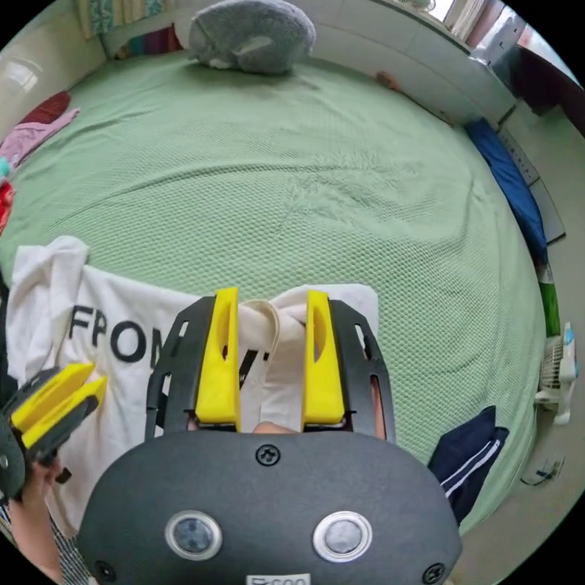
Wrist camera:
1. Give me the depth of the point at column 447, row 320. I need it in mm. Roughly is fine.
262
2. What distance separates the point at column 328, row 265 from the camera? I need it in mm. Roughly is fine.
247
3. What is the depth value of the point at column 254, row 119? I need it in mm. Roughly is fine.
334
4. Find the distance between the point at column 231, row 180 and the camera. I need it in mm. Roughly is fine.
266
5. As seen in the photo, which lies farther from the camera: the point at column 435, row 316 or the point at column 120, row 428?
point at column 435, row 316
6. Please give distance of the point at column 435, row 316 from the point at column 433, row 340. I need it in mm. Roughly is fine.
36
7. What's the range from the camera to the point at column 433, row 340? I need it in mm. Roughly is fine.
246
